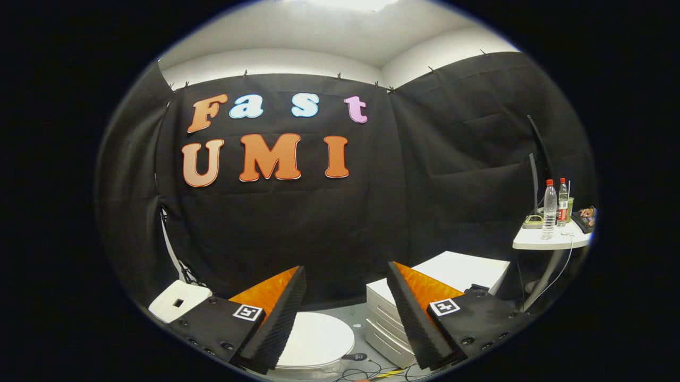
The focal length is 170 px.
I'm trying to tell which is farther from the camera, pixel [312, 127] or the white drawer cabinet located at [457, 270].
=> pixel [312, 127]
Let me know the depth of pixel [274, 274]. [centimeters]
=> 102.6 centimeters or so.
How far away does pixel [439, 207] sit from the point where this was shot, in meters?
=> 1.131 meters.
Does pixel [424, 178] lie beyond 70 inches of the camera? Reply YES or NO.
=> NO
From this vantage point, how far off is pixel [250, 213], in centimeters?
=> Pixel [250, 213] sits about 96.5 centimeters away.
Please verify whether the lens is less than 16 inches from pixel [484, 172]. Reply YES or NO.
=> NO
